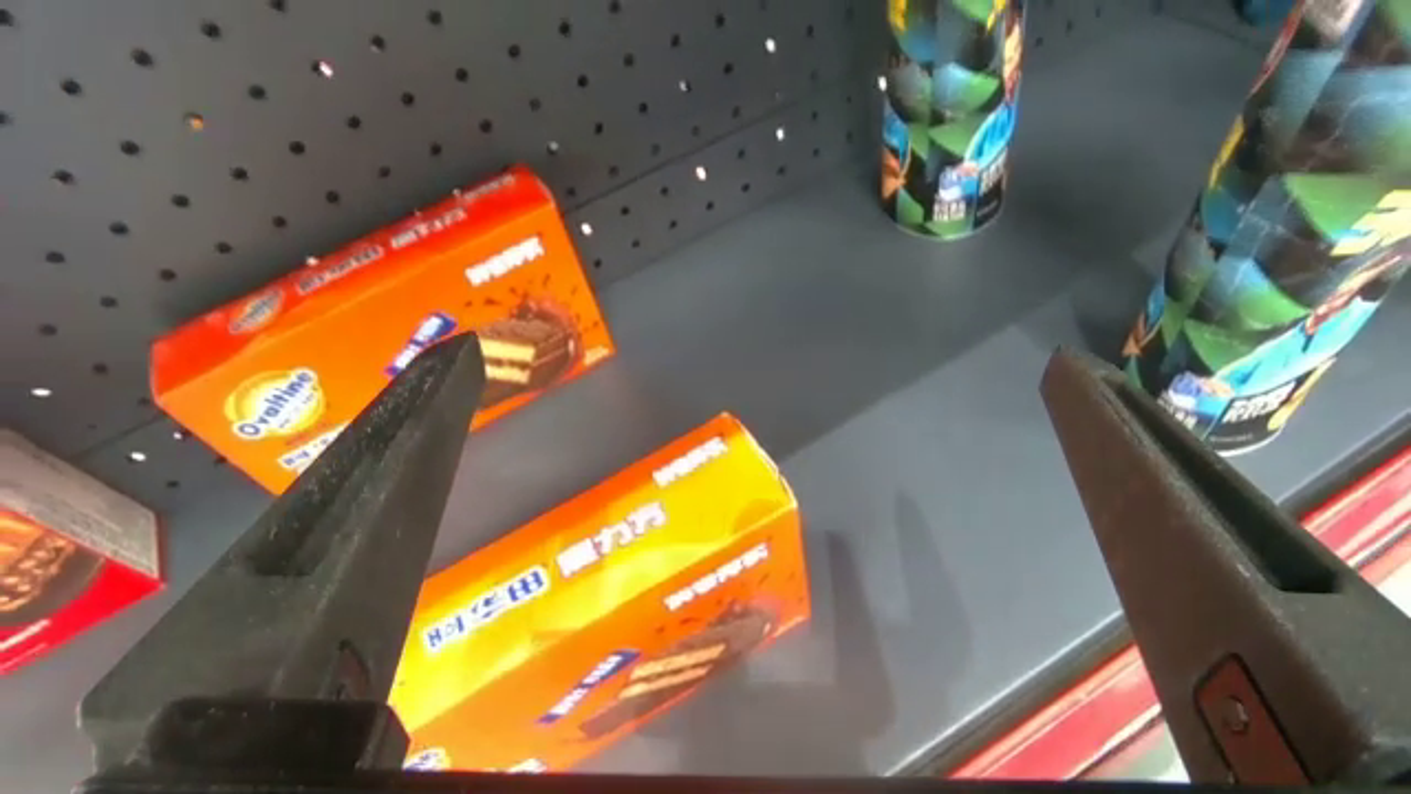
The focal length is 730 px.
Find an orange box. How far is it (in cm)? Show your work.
Location: (281, 362)
Edge pixels: (201, 438), (577, 257)
Span in pixels = √((577 − 201)² + (438 − 257)²) = 417 px
True span ≈ 16.6 cm
Depth = focal length × true span ÷ span in pixels = 730 × 16.6 ÷ 417 = 29.1 cm
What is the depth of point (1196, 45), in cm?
46.6
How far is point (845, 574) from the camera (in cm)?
29.0
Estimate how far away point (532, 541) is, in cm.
20.4
